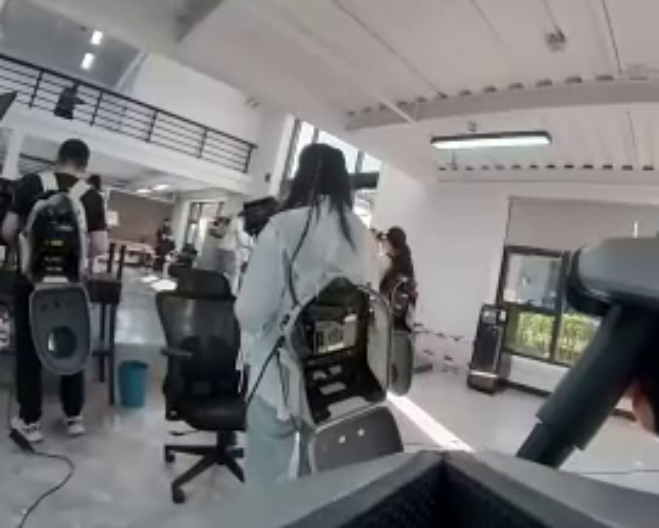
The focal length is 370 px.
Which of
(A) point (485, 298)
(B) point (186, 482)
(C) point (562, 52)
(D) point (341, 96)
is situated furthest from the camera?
(A) point (485, 298)

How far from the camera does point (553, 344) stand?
400.5 cm

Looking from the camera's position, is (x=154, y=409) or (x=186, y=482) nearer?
(x=186, y=482)

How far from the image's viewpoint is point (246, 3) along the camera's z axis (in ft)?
7.02

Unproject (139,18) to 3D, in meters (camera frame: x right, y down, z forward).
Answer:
(-1.579, -1.878, 2.599)

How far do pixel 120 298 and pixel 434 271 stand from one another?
3.95m

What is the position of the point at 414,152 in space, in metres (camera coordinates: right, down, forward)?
(1.087, -1.511, 4.715)

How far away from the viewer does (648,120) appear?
229.4 centimetres

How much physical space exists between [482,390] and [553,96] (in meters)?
3.49

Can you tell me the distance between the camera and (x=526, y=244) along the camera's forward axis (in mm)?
4375

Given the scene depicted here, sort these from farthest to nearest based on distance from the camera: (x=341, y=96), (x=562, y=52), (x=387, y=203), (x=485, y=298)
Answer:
(x=387, y=203), (x=485, y=298), (x=341, y=96), (x=562, y=52)

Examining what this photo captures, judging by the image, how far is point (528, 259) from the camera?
4323 mm

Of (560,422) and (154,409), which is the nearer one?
(560,422)

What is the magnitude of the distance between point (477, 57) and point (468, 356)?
3810 mm

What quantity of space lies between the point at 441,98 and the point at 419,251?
8.444 ft

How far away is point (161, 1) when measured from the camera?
2.53m

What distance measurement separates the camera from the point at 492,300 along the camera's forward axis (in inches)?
179.24

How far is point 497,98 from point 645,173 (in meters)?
2.31

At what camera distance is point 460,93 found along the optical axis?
3024 millimetres

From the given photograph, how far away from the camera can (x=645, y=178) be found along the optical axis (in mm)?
3196

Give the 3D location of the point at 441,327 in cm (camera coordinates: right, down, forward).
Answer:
(157.4, 91.7, 503.7)

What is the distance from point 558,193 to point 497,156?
0.93m

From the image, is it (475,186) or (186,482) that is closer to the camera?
(186,482)
